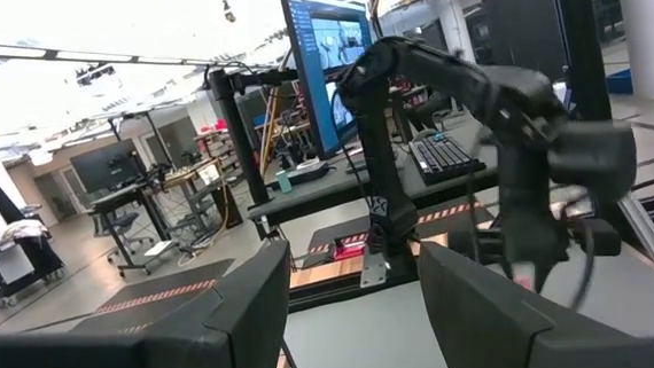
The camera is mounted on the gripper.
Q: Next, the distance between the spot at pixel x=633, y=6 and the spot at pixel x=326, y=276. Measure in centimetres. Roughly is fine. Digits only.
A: 393
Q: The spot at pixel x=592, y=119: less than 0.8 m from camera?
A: Yes.
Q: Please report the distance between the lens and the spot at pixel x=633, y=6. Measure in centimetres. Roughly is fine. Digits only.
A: 319
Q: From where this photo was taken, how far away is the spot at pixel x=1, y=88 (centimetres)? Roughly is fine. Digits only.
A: 409
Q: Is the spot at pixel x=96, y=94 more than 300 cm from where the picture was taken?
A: Yes.
